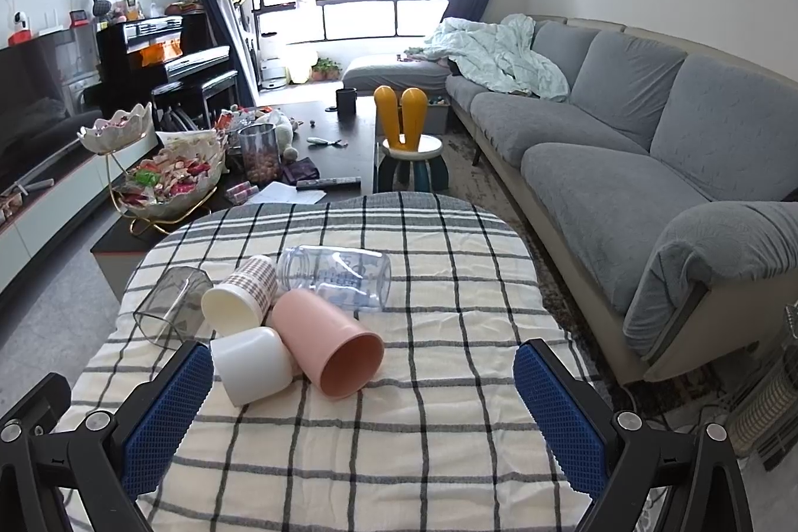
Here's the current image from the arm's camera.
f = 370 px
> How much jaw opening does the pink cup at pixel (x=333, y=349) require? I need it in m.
roughly 0.063 m
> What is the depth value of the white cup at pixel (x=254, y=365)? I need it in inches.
I'd estimate 11.7 in.
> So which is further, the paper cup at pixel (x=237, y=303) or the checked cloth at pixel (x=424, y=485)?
My answer is the paper cup.
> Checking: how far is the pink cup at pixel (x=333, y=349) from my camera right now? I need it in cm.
28.6 cm.
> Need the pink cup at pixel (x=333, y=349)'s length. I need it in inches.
4.6 in or so.
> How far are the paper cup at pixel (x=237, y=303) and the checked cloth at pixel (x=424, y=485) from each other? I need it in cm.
Estimated: 24.8 cm.
